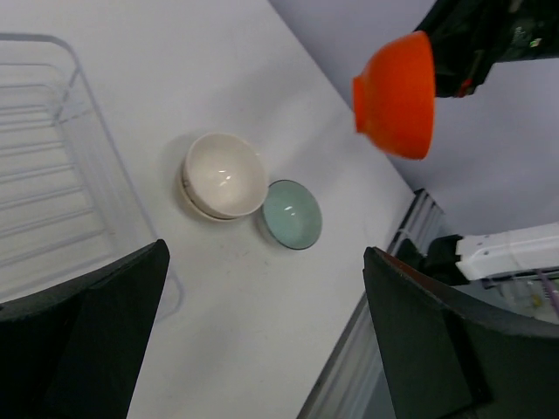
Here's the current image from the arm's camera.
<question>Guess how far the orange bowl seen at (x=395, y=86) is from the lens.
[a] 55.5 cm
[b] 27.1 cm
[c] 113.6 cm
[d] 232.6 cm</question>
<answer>[b] 27.1 cm</answer>
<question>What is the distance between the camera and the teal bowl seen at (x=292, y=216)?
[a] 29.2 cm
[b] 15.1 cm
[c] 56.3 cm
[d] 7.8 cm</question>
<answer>[c] 56.3 cm</answer>
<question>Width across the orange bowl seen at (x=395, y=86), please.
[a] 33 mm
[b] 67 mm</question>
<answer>[b] 67 mm</answer>
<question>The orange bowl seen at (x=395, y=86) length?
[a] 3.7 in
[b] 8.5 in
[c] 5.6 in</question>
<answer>[a] 3.7 in</answer>
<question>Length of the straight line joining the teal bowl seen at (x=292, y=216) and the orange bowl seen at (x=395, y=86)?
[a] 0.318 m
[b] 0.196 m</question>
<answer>[a] 0.318 m</answer>
